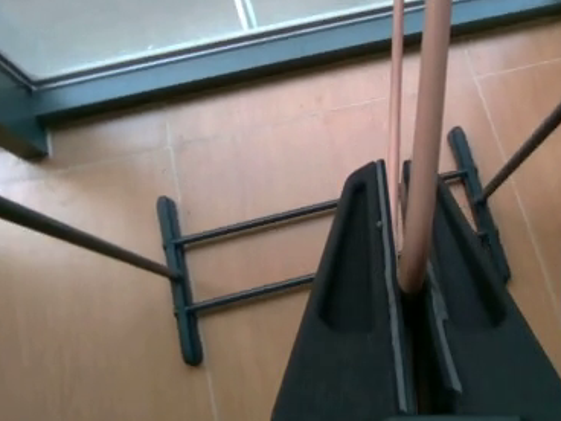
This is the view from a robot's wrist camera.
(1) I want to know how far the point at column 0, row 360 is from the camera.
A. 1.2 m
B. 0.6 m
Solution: A.
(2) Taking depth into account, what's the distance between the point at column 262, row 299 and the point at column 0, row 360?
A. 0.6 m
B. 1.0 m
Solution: A.
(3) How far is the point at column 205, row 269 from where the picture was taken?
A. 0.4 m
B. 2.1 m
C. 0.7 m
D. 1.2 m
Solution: D.
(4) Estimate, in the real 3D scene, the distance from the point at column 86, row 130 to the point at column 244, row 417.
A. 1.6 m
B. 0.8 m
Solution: B.
